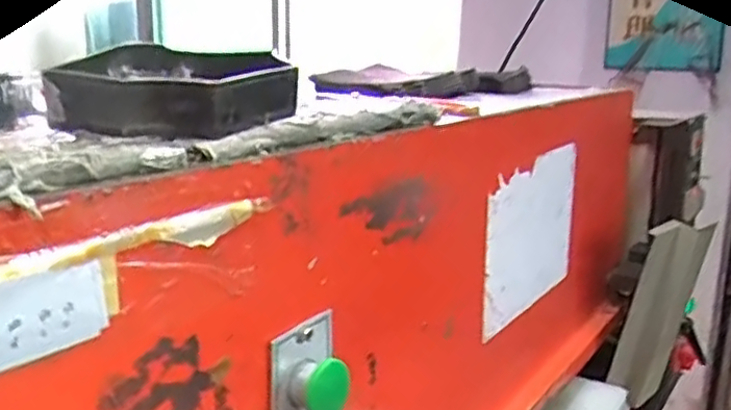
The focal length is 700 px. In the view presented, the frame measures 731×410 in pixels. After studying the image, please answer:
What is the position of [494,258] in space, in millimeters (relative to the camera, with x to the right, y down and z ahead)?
(144, 60, 786)

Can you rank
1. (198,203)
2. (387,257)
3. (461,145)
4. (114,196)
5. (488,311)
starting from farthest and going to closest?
(488,311) > (461,145) > (387,257) > (198,203) > (114,196)

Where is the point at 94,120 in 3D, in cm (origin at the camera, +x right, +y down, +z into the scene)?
(-13.9, -4.3, 35.9)

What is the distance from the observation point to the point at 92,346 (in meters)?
0.312

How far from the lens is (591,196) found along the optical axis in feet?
3.684

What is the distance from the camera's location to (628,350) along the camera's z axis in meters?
1.155

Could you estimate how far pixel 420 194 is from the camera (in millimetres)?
530

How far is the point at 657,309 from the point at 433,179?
68.5 cm

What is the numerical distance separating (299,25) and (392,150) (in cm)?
229.7

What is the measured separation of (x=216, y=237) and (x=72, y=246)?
3.22 inches

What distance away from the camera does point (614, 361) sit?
1183 millimetres

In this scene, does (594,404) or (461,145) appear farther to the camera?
(594,404)

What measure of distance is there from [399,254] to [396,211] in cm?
3.6

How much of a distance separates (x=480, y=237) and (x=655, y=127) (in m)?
0.417

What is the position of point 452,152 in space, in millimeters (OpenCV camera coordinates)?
(70, -42, 562)

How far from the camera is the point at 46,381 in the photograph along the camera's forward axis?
11.68 inches

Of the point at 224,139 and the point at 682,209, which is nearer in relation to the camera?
the point at 224,139

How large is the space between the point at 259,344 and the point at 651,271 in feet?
2.433

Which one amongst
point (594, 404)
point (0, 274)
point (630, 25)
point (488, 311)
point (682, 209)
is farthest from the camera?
point (630, 25)

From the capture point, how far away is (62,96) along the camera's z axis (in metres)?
0.355

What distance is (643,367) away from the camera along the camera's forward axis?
118.0cm

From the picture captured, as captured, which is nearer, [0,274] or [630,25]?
[0,274]

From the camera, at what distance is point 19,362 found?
0.929 feet
